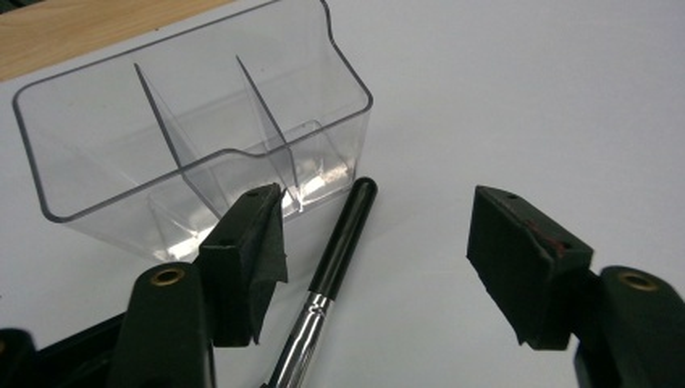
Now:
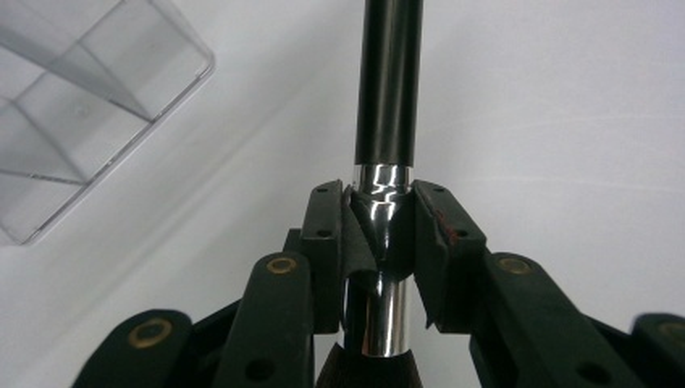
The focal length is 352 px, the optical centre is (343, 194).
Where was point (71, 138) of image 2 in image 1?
hidden
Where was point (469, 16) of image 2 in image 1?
[533, 199]
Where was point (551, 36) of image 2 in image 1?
[588, 227]
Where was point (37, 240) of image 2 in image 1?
hidden
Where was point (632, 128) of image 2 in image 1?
hidden
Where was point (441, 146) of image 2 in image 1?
hidden
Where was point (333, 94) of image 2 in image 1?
[432, 226]
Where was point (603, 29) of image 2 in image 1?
[624, 233]
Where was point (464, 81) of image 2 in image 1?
hidden
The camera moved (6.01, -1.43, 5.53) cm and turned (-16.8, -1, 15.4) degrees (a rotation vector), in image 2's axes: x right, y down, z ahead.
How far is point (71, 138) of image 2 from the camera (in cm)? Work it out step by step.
Match in image 1: hidden, so can't triangulate
Estimated depth ≈ 16.3 cm
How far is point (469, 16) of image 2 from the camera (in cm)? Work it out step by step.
Match in image 1: (533, 199)
Lens distortion: small
Without the rotation = (533, 199) rotated by (16.8, 1, -15.4) degrees = (533, 37)
Parallax in x = 533 - 469 = 64 px
Pixels from centre = 533 - 343 = 190 px
Depth = (focal length · move right - pixels from centre · move ahead) / parallax = (352 · 6.01 - 190 · 5.53) / 64 = (2115.52 - 1050.7) / 64 = 1064.82 / 64 = 16.6 cm
